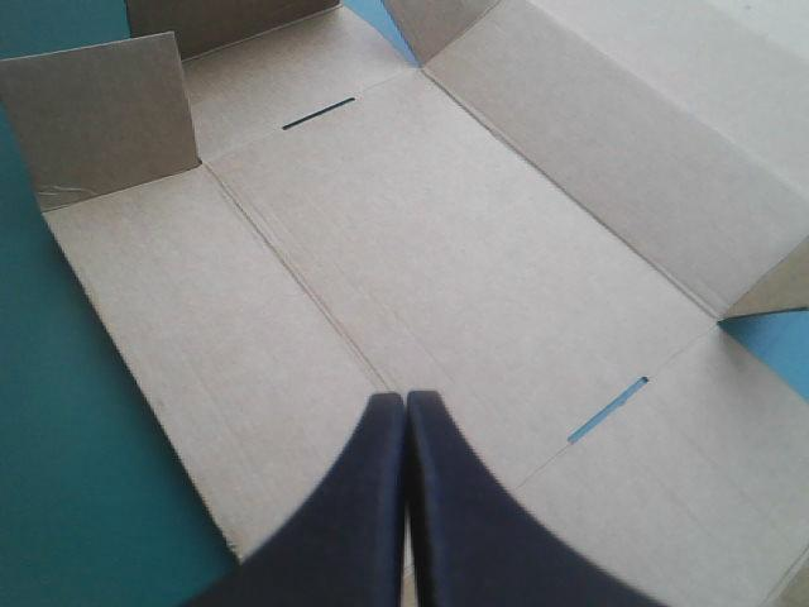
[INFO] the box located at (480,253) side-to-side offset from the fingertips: right: 5.0 cm
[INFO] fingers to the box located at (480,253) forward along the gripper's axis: 25.6 cm
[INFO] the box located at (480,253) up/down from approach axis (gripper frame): down: 5.1 cm
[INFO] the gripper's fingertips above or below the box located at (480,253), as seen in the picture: below
